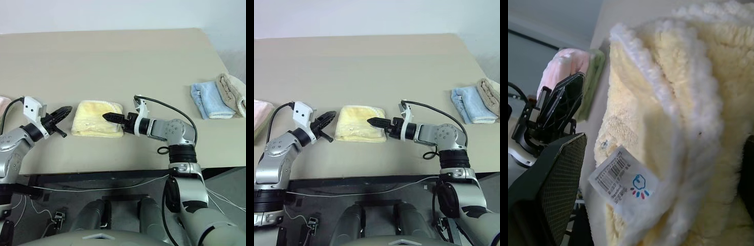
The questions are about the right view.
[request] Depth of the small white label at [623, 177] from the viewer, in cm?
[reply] 7.8cm.
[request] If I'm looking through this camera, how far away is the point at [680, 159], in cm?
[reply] 6.9cm.
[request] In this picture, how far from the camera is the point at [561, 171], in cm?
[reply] 7.1cm.
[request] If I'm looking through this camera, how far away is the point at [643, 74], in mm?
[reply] 74mm.
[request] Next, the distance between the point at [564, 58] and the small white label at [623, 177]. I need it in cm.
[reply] 36.0cm.
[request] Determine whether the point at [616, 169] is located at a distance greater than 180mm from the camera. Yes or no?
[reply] No.
